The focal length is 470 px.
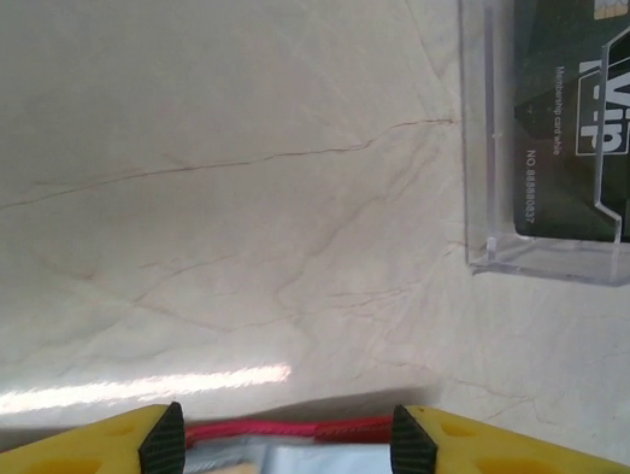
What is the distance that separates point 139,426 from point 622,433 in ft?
0.989

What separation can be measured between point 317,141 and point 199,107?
0.125 feet

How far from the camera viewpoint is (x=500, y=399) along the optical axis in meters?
0.217

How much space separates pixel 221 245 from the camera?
0.454 ft

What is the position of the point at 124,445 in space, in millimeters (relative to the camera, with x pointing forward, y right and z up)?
(68, -29, -32)

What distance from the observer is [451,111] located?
0.172 metres

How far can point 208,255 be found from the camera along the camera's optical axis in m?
0.137

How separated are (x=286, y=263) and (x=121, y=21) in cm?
8.1

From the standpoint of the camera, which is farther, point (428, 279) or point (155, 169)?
point (428, 279)

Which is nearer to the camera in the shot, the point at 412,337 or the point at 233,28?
the point at 233,28

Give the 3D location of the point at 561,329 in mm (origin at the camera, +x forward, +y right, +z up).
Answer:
(230, 117, -44)

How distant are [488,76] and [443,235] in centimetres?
6.0

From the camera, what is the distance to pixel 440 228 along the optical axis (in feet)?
0.589

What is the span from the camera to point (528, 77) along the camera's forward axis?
0.176 m

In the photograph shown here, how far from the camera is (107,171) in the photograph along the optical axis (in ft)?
0.391

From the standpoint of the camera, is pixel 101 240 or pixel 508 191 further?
pixel 508 191

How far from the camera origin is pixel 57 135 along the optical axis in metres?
0.112
